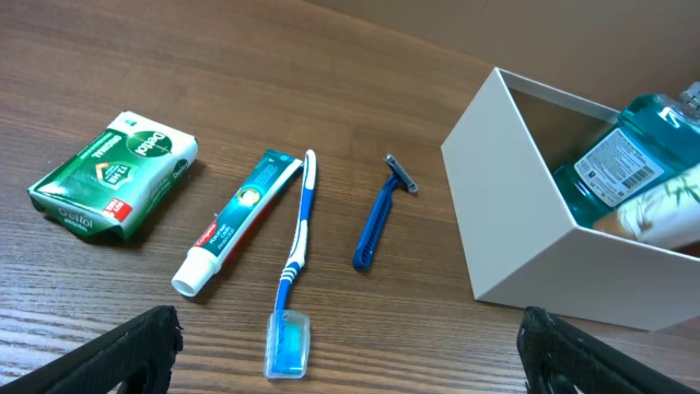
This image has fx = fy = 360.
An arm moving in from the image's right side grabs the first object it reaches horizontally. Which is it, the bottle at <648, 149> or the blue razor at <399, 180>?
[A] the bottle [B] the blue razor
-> [A]
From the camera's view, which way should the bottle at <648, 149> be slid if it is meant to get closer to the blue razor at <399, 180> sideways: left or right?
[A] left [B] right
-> [A]
